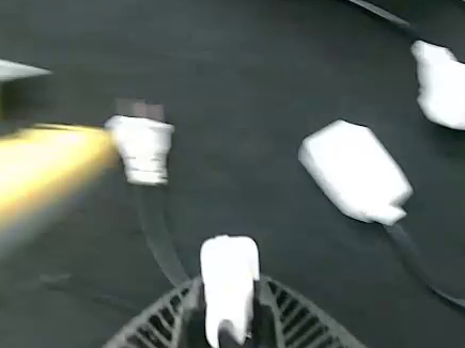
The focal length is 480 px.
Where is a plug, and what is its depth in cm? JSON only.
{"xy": [140, 133], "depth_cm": 28.9}
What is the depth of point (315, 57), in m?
0.32
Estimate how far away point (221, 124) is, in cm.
29.7
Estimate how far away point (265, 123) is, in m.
0.30
